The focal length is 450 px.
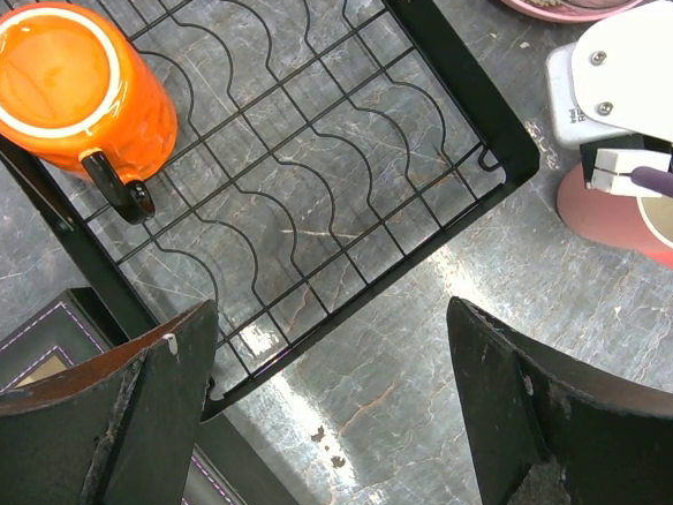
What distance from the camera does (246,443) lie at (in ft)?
1.12

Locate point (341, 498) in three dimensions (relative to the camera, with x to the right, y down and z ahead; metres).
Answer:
(0.004, 0.191, 0.348)

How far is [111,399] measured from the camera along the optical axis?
0.08 m

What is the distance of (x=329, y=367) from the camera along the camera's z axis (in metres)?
0.35

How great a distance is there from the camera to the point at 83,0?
1.138 feet

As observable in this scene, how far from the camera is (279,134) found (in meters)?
0.36

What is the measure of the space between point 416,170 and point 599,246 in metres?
0.17

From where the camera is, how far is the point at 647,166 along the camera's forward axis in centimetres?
16.1

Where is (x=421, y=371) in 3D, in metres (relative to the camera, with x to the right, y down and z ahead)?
(0.067, 0.095, 0.358)

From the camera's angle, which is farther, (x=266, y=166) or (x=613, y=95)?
(x=266, y=166)

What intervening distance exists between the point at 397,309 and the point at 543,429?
27.8 centimetres

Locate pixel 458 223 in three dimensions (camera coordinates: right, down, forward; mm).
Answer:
(95, -23, 352)

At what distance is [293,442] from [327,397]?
43mm

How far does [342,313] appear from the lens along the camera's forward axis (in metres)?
0.33

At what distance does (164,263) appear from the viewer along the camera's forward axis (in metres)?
0.34

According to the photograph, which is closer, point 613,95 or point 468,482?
point 613,95

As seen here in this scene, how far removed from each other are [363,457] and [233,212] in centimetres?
21.6

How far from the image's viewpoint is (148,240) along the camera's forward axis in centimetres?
32.5

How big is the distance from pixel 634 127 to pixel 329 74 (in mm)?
243

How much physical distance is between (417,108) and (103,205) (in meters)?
0.26

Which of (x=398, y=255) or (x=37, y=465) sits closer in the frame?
(x=37, y=465)

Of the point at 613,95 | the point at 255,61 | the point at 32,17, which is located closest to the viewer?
the point at 613,95

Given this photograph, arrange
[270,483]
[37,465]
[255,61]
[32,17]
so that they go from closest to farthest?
[37,465] → [32,17] → [270,483] → [255,61]
